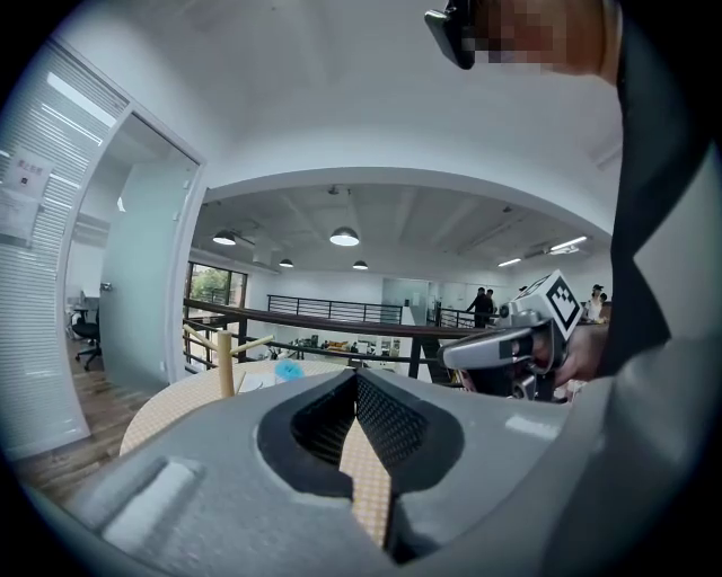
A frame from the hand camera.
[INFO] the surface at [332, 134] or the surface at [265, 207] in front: the surface at [332, 134]
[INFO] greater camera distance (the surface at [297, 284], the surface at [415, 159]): the surface at [297, 284]
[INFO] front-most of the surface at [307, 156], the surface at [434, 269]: the surface at [307, 156]
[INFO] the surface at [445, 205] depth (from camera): 12.0 feet
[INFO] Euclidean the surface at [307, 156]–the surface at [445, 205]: 11.9 feet
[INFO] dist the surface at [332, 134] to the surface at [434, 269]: 19.4 feet
